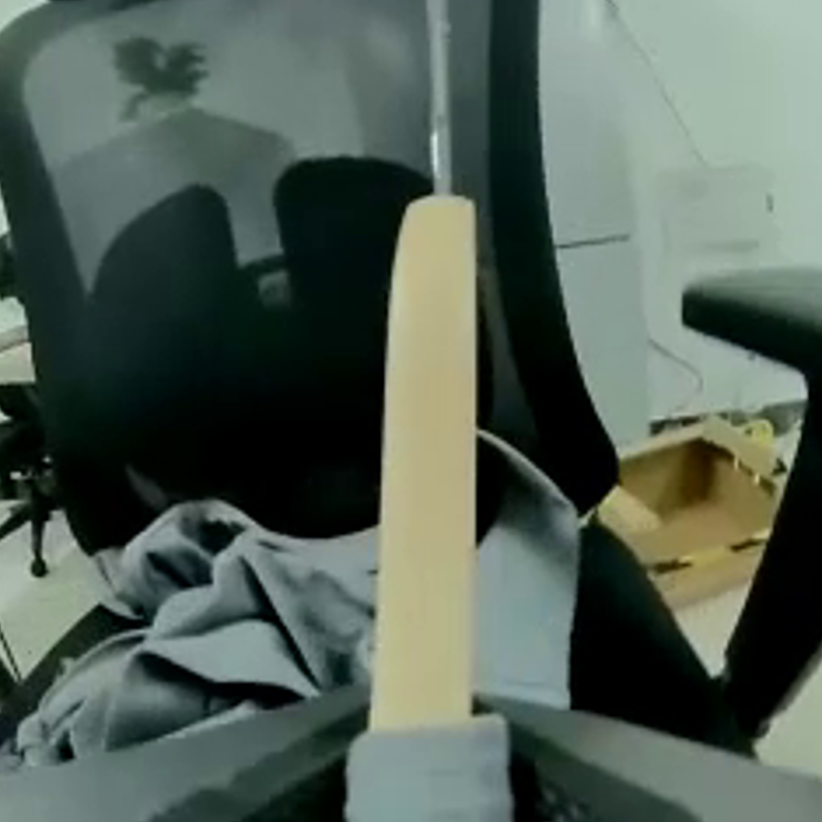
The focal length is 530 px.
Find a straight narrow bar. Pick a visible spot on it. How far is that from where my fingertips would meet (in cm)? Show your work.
Where the fingertips would meet: at (400, 670), depth ≈ 10.7 cm
Straight narrow bar: at (424, 449), depth ≈ 9.0 cm
Forward = object depth - fingertip depth = 9.0 - 10.7 = -1.7 cm
Right of the fingertips ≈ 0.6 cm
Down from the fingertips ≈ -4.8 cm
Distance = √(forward² + right² + down²) = √((-1.7)² + 0.6² + (-4.8)²) = 5.1 cm
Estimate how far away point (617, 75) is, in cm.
111.6
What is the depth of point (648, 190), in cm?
121.4
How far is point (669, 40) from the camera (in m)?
1.07
